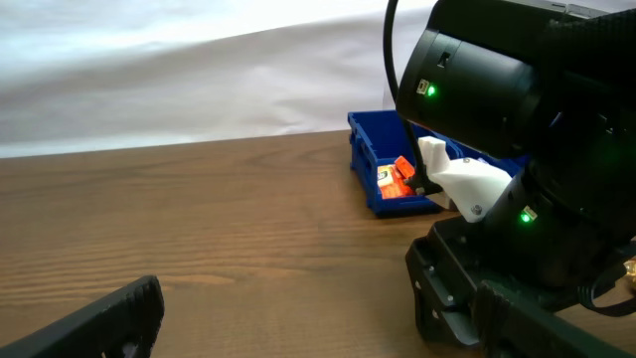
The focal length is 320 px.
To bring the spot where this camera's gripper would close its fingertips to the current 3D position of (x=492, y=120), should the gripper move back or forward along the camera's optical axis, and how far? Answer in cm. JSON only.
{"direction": "forward", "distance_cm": 4.2}

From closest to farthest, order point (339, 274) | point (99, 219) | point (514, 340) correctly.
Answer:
point (514, 340) < point (339, 274) < point (99, 219)

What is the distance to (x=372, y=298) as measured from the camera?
29.5 cm

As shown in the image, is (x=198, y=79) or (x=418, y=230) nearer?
(x=418, y=230)

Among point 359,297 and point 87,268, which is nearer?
point 359,297

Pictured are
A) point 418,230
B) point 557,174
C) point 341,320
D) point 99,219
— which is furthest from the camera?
point 99,219

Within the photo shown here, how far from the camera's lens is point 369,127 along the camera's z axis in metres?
0.489

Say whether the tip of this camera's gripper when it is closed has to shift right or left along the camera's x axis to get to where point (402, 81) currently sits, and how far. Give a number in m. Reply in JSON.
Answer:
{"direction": "right", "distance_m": 0.044}

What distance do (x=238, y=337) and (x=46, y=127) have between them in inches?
21.90

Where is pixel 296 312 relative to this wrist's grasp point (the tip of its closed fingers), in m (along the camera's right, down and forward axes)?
(-0.013, 0.082, 0.189)

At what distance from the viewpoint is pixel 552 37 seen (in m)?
0.124

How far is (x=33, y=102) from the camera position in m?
0.543

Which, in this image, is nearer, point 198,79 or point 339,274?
point 339,274

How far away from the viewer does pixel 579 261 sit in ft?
0.502

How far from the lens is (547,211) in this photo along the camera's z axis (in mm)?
153

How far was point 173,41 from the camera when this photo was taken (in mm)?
518

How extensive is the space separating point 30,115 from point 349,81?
1.838 feet

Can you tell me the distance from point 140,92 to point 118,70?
4.7 centimetres

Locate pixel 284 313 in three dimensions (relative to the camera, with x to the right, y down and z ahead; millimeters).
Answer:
(-23, 119, 285)

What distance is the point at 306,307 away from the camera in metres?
0.289

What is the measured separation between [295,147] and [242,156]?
0.307ft

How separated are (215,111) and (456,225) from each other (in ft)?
1.607

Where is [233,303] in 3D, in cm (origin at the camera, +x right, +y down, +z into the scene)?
(-7.2, 11.4, 29.6)

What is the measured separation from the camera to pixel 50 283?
0.325 metres

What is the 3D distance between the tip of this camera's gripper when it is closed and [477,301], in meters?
0.047

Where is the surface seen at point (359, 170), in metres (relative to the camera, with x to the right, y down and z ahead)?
(0.067, -0.013, 0.448)

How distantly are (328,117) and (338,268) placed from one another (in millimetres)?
354
